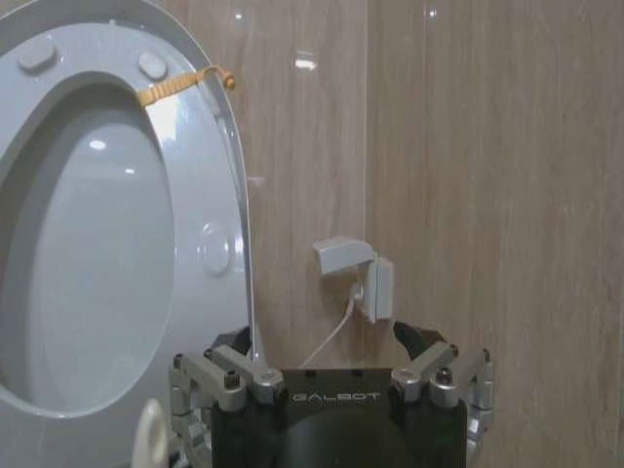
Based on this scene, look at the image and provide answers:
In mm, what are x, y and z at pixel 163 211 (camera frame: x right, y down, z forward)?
(-202, -30, 425)

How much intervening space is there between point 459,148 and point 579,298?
0.737ft

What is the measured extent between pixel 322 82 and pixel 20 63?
21.01 inches

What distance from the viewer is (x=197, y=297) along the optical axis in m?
0.35

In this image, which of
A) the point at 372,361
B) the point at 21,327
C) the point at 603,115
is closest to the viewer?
the point at 603,115

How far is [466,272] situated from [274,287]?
40.7 centimetres

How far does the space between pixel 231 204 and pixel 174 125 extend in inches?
4.25

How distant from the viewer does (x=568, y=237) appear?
1.002 ft

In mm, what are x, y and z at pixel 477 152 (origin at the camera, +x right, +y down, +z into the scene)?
(221, -90, 431)

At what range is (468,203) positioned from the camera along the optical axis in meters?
0.45

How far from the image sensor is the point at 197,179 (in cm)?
38.5

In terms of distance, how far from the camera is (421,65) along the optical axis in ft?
1.89

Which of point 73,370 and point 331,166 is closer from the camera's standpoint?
point 73,370

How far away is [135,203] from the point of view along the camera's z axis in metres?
0.42

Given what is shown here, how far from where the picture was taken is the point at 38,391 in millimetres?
365

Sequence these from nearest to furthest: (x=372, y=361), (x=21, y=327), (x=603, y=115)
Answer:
(x=603, y=115)
(x=21, y=327)
(x=372, y=361)

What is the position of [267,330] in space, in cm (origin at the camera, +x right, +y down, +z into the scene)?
(-10.5, 14.9, 71.2)

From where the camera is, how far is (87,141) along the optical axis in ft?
1.38

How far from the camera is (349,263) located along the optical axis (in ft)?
2.03

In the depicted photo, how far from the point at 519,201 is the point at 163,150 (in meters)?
0.42

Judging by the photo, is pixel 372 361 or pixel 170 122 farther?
pixel 372 361

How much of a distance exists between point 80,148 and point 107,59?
0.308ft

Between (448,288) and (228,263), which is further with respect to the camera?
(448,288)
